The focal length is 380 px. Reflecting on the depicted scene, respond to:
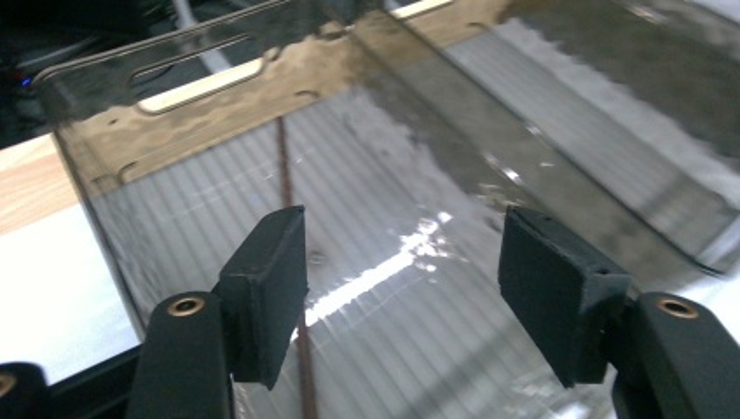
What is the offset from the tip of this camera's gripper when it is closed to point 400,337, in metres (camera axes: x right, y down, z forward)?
(0.007, 0.061, 0.090)

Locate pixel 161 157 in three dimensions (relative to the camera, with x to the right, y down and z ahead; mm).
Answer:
(-141, -35, 255)

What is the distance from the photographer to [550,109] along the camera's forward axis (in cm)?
30.4

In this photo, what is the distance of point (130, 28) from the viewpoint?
1195mm

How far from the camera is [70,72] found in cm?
19.6

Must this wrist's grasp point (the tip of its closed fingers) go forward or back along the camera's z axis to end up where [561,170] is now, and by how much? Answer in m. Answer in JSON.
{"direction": "forward", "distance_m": 0.066}

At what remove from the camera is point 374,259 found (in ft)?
0.74

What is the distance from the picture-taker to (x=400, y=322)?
0.682ft

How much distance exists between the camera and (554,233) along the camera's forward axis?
3.27 inches

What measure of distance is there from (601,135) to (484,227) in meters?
0.16

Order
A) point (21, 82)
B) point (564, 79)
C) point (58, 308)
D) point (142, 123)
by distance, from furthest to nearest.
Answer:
point (21, 82), point (564, 79), point (142, 123), point (58, 308)

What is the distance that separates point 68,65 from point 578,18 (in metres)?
0.35

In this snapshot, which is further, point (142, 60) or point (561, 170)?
point (142, 60)

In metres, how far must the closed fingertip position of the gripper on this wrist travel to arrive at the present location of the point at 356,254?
0.12

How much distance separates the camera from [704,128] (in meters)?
0.27

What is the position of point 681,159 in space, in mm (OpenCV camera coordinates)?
(235, -38, 283)

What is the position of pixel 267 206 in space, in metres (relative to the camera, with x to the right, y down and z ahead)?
(-0.065, -0.002, 0.242)

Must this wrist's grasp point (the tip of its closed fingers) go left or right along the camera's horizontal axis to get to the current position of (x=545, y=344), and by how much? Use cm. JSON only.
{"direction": "right", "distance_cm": 2.8}

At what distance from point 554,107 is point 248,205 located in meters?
0.25

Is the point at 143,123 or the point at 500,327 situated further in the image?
the point at 143,123

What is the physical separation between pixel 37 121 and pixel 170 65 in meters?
1.37

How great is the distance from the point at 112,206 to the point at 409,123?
0.17 m

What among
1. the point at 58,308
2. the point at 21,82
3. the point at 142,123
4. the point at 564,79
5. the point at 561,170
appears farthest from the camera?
the point at 21,82

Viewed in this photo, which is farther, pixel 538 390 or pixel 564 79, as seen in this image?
pixel 564 79

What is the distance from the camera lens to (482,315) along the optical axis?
212mm

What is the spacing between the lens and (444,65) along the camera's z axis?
21.4 cm

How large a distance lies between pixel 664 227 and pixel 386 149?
0.630 ft
